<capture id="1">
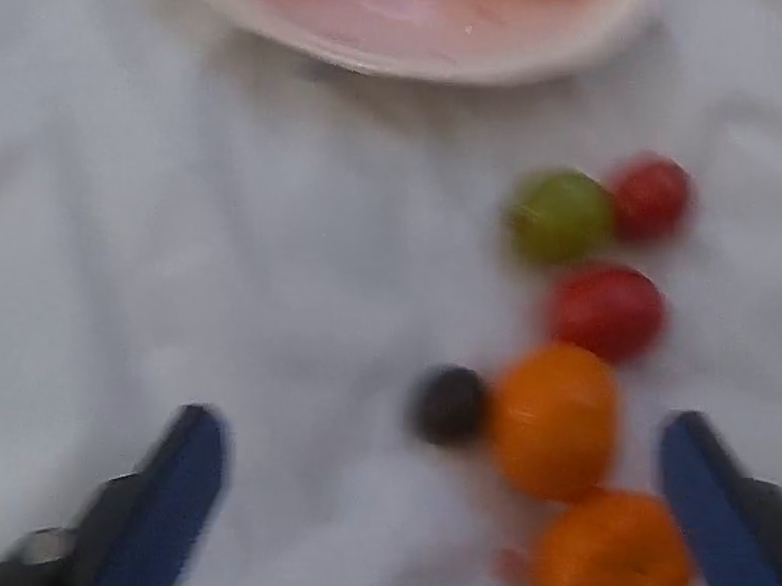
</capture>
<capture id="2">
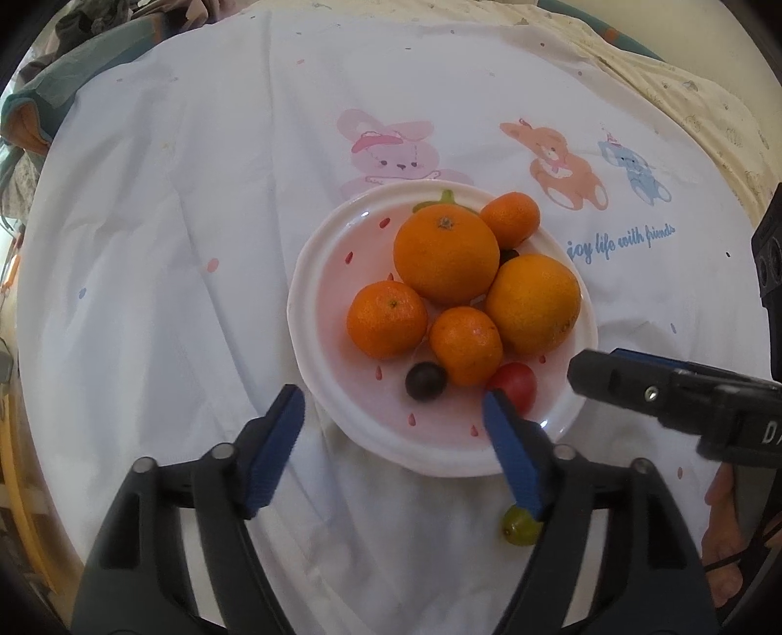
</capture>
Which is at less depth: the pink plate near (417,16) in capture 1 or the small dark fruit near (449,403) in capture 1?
the small dark fruit
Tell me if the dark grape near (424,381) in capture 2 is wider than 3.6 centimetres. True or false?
false
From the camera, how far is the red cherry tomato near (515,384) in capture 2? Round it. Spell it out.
fifteen centimetres
